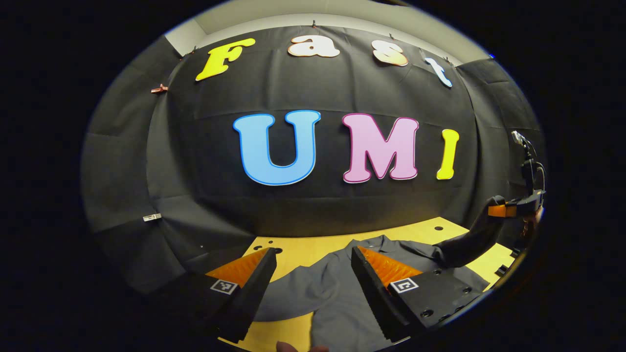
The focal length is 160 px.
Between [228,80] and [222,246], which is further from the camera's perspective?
[222,246]

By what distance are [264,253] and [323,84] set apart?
67.1cm

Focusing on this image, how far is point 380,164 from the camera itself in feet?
1.99

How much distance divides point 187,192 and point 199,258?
1.216ft

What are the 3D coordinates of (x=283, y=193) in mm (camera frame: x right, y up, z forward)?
(-117, -65, 625)

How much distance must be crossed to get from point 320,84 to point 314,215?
25.29 inches

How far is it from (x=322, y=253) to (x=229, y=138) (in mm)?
655

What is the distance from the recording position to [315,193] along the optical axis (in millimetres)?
635

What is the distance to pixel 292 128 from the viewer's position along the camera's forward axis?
56.8 centimetres

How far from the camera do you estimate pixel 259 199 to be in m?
0.62

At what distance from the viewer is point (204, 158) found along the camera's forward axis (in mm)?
554

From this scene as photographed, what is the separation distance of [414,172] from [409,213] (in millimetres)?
249

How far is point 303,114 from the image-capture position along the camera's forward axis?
0.56 meters

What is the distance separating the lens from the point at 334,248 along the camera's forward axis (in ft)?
2.01

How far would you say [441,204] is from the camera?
0.68 meters

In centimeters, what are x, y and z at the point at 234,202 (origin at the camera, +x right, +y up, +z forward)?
(-33.6, -11.3, 61.7)

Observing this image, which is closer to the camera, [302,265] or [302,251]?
[302,265]

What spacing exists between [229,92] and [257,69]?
0.17 metres

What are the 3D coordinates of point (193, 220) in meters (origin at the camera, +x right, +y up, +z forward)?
(-0.558, -0.219, 0.560)

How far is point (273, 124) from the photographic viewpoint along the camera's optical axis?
556 mm

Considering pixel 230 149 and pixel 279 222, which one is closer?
pixel 230 149
